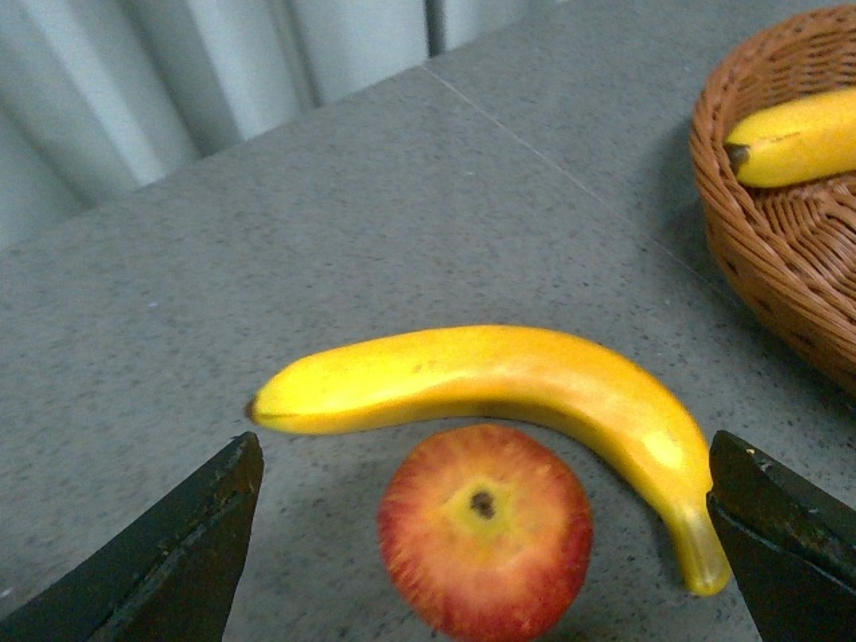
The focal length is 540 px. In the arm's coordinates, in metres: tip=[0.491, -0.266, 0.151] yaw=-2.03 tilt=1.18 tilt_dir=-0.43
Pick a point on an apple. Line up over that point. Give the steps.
Apple: at (483, 528)
Spot straight below the gripper: (473, 535)
Error right in the image ~ 0.003 m
Error up in the image ~ 0.001 m
Image right, in the arm's axes = (cos(yaw), sin(yaw)) = (cos(-2.03), sin(-2.03)) = (-0.443, -0.896)
Image up, in the arm's axes = (-sin(yaw), cos(yaw)) = (0.896, -0.443)
Move = error right * image right + error up * image up = 0.003 * (-0.443, -0.896) + 0.001 * (0.896, -0.443) = (0.000, -0.003) m
Target = tip + move = (0.491, -0.266) + (0.000, -0.003) = (0.491, -0.269) m
Length of the move = sqrt(0.000**2 + (-0.003)**2) = 0.003 m
Lined up before the move (within 0.02 m)? 0.003 < 0.02, so yes
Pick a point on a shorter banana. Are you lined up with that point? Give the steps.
Shorter banana: at (495, 380)
Spot straight below the gripper: (473, 535)
Error right in the image ~ 0.011 m
Error up in the image ~ 0.066 m
Image right, in the arm's axes = (cos(yaw), sin(yaw)) = (cos(-2.03), sin(-2.03)) = (-0.443, -0.896)
Image up, in the arm's axes = (-sin(yaw), cos(yaw)) = (0.896, -0.443)
Move = error right * image right + error up * image up = 0.011 * (-0.443, -0.896) + 0.066 * (0.896, -0.443) = (0.054, -0.039) m
Target = tip + move = (0.491, -0.266) + (0.054, -0.039) = (0.545, -0.305) m
Length of the move = sqrt(0.054**2 + (-0.039)**2) = 0.067 m
Lined up (within 0.02 m)? 0.067 >= 0.02, so no
